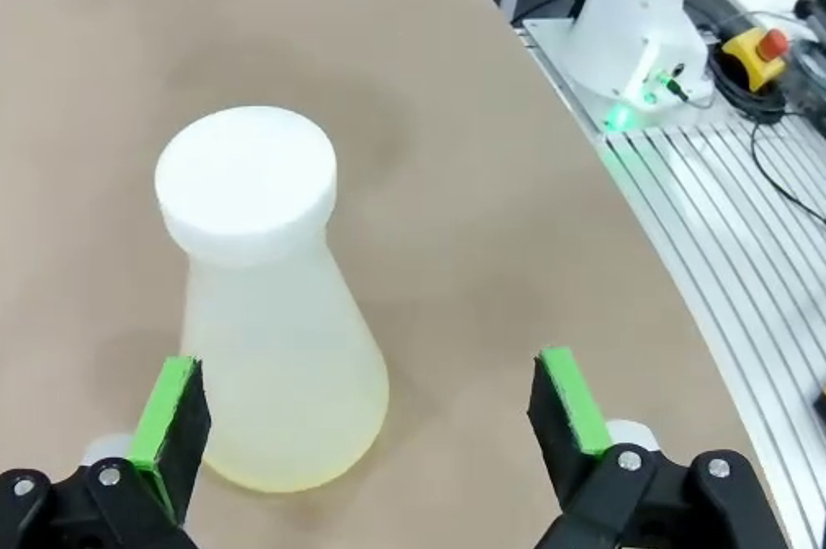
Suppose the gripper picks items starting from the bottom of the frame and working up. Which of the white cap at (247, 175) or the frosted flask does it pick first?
the frosted flask
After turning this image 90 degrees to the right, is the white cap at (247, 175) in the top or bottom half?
top
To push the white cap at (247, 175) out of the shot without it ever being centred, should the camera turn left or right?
right
